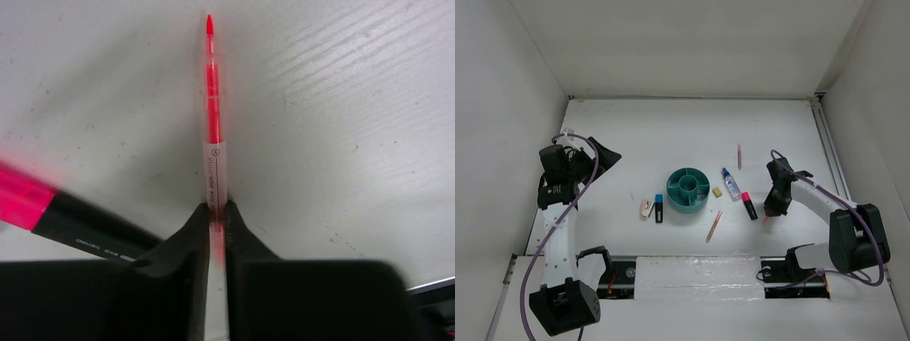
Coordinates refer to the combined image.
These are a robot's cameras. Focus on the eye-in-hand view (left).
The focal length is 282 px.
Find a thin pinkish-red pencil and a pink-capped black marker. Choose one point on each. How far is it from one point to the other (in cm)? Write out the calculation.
Thin pinkish-red pencil: at (214, 136), depth ≈ 11.6 cm
Pink-capped black marker: at (43, 206), depth ≈ 13.3 cm
Difference across the image ≈ 8.8 cm
Depth difference = 13.3 - 11.6 = 1.7 cm
Straight-line distance = √(difference across the image² + depth difference²) = √(8.8² + 1.7²) = 9.0 cm
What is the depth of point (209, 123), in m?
0.114
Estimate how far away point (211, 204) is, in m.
0.137
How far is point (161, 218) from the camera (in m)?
0.154
